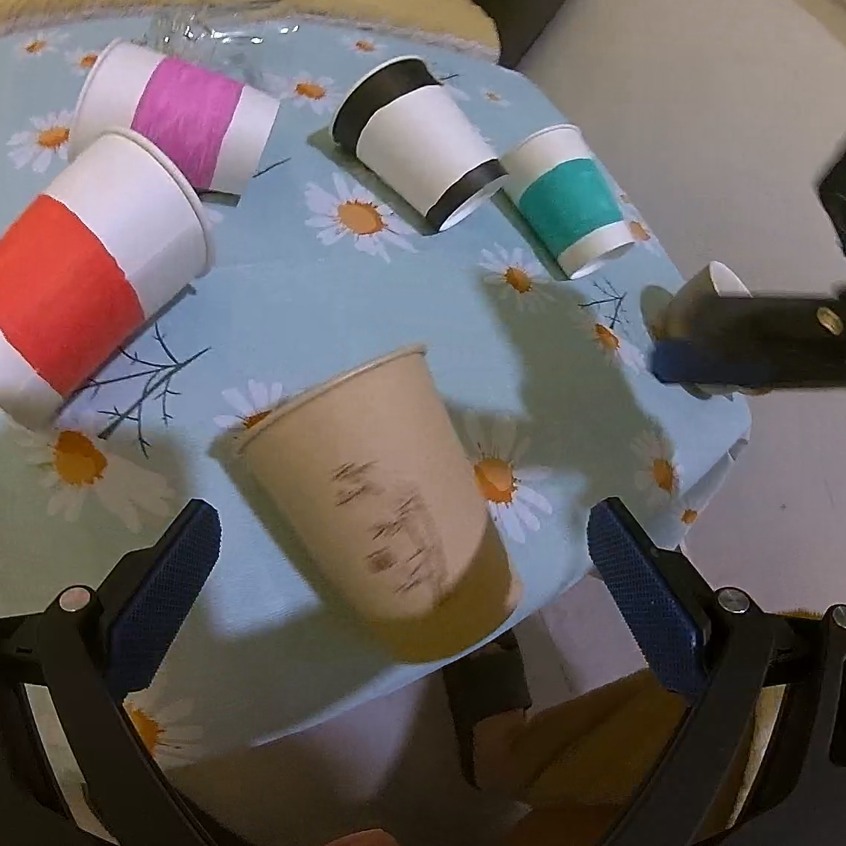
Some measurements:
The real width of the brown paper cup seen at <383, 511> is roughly 5.7 cm.
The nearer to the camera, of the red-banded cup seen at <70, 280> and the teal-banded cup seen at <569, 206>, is the red-banded cup.
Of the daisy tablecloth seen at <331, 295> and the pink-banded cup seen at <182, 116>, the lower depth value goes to the pink-banded cup.
